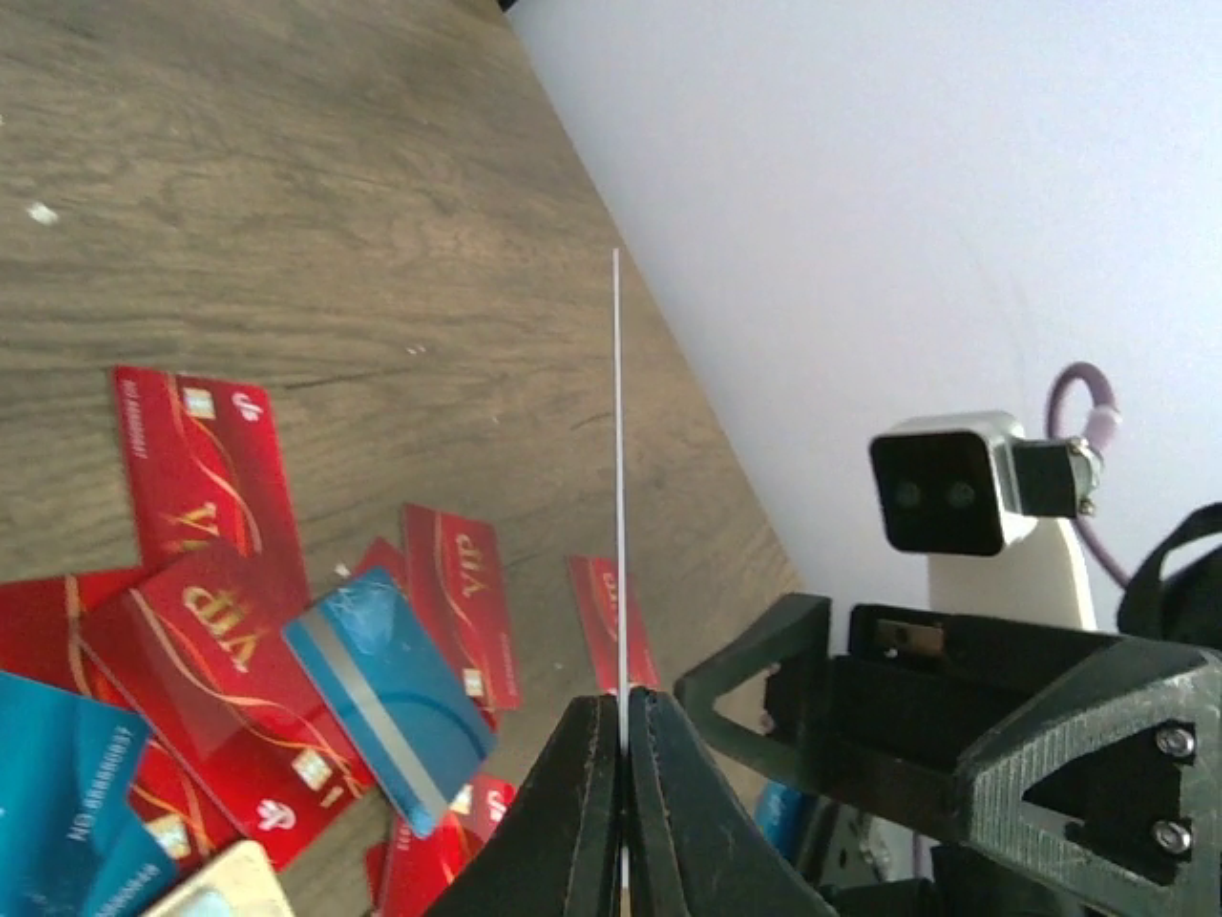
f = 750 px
Verify: width of the red credit card at <188, 644> > 6 centimetres? Answer: No
How much does the red credit card at <188, 644> measure along its longest side? Give it in centimeters. No need to be exact. Answer: The estimate for the length of the red credit card at <188, 644> is 9 centimetres.
Work out how far the red credit card at <188, 644> is from the camera's viewpoint. Give it in centimeters. No need to be exact. Answer: From the lens, the red credit card at <188, 644> is about 22 centimetres away.
